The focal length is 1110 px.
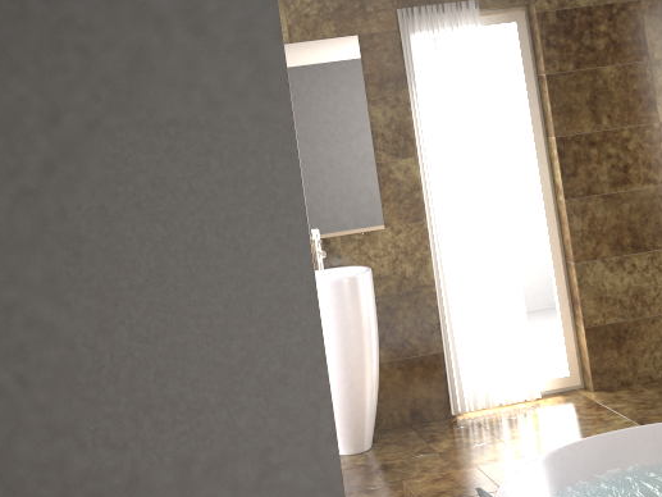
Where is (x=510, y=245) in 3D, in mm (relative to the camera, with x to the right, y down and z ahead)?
(989, -30, 6275)

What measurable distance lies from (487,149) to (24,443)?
175 inches

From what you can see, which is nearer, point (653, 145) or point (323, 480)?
point (323, 480)

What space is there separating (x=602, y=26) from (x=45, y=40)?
481cm

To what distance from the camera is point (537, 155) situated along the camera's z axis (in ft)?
21.1

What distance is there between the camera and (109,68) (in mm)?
2113

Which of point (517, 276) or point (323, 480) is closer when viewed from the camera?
point (323, 480)

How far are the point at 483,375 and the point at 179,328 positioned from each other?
4296 mm

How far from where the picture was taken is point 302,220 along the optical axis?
2212mm

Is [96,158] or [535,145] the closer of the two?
[96,158]

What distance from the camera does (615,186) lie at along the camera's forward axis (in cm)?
641

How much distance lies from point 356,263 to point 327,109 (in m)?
0.85

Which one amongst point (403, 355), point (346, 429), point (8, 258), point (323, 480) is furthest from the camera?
point (403, 355)

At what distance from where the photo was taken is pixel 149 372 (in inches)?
86.0

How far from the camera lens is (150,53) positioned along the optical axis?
2.12 metres

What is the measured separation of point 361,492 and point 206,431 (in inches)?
128

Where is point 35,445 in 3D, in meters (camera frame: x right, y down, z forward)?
(-0.56, 0.36, 2.16)

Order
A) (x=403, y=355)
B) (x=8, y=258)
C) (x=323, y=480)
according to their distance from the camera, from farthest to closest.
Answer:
(x=403, y=355), (x=323, y=480), (x=8, y=258)

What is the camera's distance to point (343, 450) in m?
5.92

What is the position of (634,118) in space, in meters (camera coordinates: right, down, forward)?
(1.74, -0.75, 6.40)

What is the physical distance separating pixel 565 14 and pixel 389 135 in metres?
1.24

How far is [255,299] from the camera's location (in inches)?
86.9

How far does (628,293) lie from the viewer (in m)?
6.48
